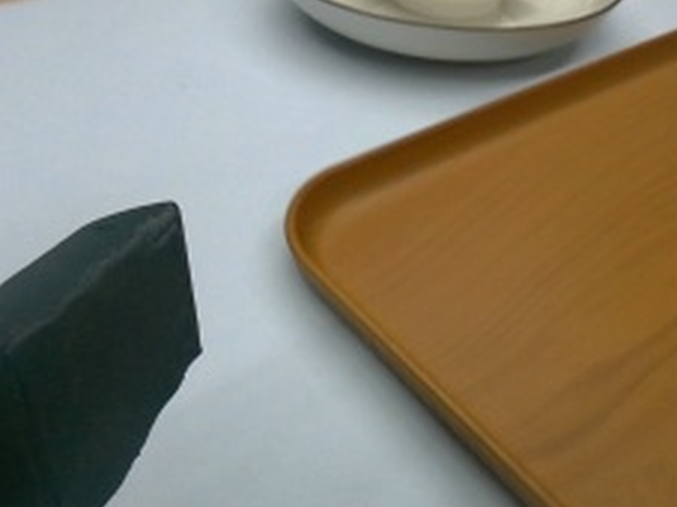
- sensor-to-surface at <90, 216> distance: 21.8 cm
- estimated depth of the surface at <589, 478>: 13.9 cm
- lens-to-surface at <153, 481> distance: 14.8 cm
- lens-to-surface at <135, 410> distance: 7.7 cm
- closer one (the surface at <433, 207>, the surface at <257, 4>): The surface at <433, 207>
